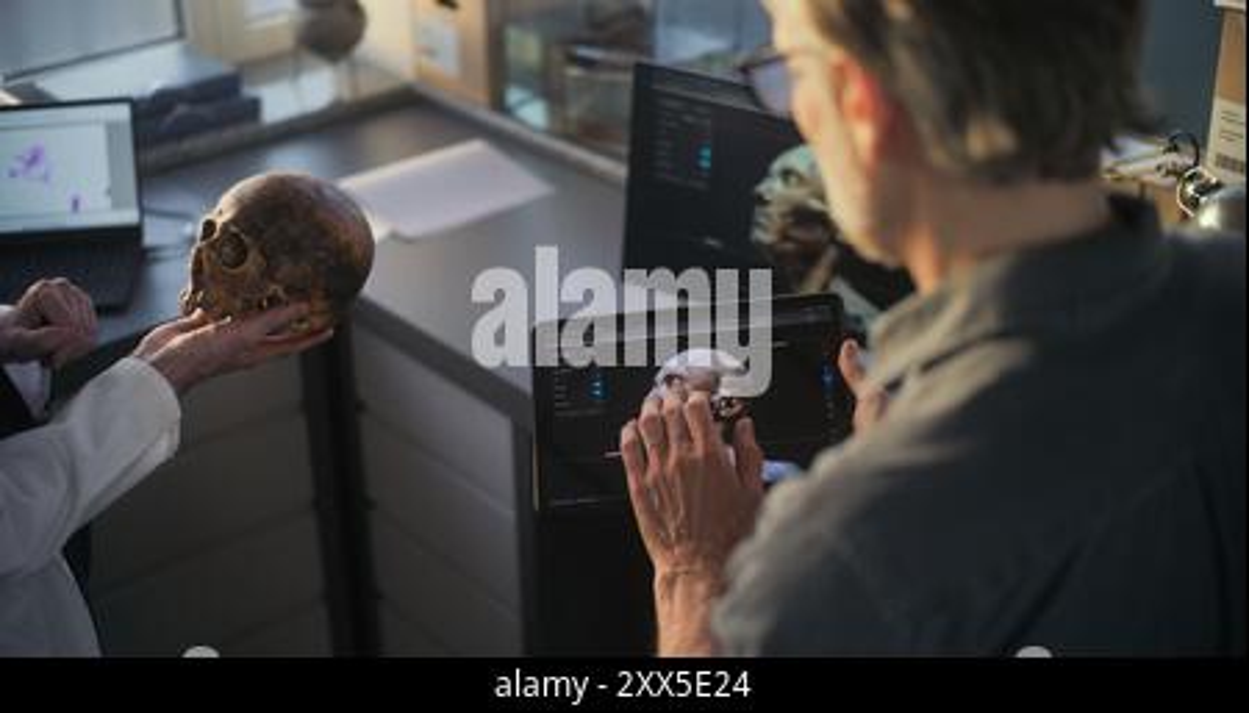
What distance is the surface at (1200, 325) from the camera at? Answer in metres.
Around 1.72 m.
From the camera, how far is the tablet computer at (700, 364)? Answer in metres.
Around 2.35 m.
Which one's further back, the surface at (734, 470) or the surface at (1086, 556)?
The surface at (734, 470).
Estimate the distance that separates the tablet computer at (700, 364) and the surface at (1200, 325). Answer in metres.
Around 0.69 m.
Depth estimate for the surface at (9, 473), please. Answer in metres.
Around 2.23 m.
